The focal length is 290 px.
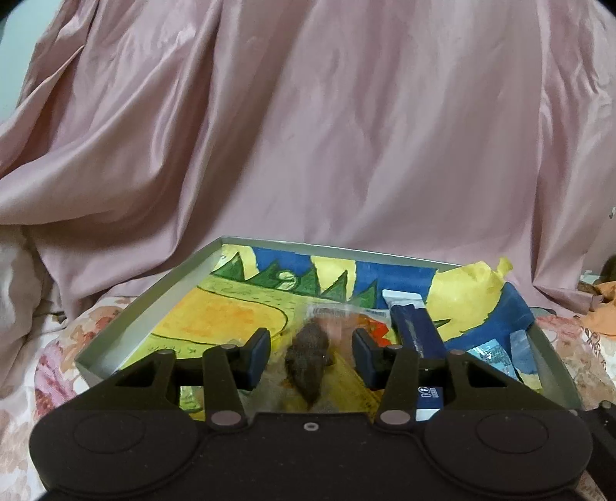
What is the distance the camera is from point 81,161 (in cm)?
19.6

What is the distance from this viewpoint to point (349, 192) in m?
0.384

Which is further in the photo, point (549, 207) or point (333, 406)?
point (549, 207)

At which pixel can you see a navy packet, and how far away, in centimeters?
(418, 339), 21.3 centimeters

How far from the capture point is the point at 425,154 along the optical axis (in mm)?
338

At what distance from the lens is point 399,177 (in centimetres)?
35.8

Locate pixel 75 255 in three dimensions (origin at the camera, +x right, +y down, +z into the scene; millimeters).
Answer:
(-279, -12, 256)

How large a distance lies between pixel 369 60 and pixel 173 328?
1.313ft

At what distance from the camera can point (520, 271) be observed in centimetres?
43.4

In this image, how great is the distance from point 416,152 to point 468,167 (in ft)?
0.297

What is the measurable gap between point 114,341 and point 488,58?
20.57 inches

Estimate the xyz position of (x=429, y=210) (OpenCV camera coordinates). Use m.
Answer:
(0.173, -0.080, 0.390)

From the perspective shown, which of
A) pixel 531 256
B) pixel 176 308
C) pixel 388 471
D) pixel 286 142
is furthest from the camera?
pixel 531 256

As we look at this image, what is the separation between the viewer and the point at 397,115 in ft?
1.050

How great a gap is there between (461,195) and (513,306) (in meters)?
0.208

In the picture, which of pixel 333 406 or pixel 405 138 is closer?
pixel 333 406

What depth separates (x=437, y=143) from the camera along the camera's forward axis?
1.079ft

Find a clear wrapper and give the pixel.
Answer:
(308, 364)

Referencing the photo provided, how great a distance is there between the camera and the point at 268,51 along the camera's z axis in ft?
1.007
